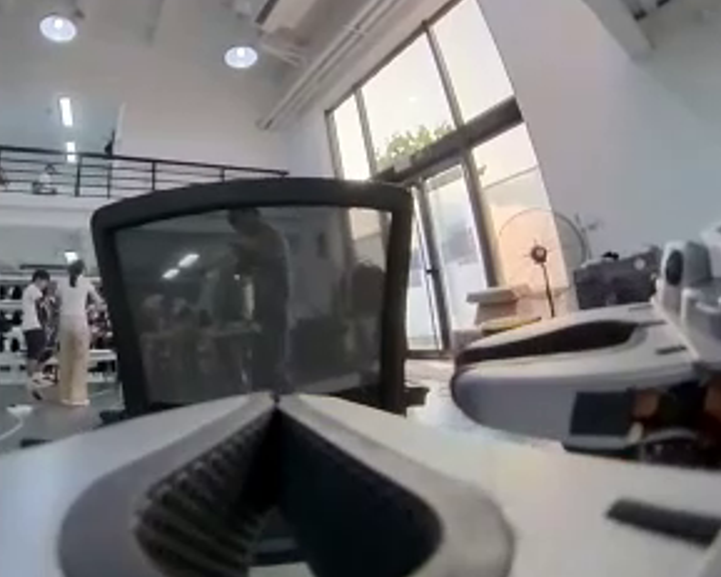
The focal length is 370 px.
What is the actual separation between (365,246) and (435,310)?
14.766 feet

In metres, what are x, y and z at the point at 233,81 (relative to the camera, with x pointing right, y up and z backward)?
(-2.179, 3.657, -5.713)

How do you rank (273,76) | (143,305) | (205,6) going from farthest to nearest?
(273,76) > (205,6) > (143,305)

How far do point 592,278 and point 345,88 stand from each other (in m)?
4.696

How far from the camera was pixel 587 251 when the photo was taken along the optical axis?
318.2 centimetres

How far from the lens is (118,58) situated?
4.275m

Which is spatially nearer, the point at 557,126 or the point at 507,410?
the point at 507,410

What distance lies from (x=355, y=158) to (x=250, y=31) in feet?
9.190

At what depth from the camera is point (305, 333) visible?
56.3 cm

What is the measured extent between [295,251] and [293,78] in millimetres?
6325

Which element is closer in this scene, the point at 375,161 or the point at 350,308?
the point at 350,308

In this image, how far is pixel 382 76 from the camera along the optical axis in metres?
5.050

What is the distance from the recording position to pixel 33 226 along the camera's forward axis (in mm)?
3615

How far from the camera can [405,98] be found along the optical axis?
4819 millimetres

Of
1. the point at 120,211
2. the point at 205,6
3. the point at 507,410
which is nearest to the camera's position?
the point at 507,410

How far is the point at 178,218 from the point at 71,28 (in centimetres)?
534.2

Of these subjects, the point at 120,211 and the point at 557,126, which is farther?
the point at 557,126

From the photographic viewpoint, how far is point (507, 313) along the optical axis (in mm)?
3691

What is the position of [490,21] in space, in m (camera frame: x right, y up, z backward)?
(1.510, 2.729, -3.370)

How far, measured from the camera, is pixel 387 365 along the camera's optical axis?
63.7 centimetres

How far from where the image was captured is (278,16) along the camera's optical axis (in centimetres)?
429.0

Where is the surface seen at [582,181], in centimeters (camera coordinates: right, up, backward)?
(198.5, 86.0, -310.8)

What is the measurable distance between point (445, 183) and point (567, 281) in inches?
74.45
